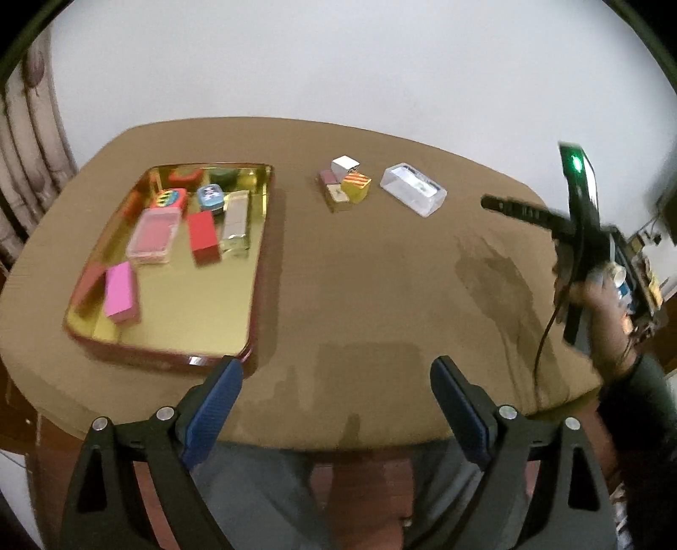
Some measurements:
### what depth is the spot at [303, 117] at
47.9 centimetres.

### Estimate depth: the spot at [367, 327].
24.6 centimetres.

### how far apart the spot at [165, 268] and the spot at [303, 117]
44.3 centimetres.

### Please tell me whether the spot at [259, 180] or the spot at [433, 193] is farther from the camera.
The spot at [433, 193].

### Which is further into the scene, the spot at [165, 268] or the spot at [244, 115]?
The spot at [244, 115].

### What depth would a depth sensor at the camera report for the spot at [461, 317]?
27.2 centimetres.

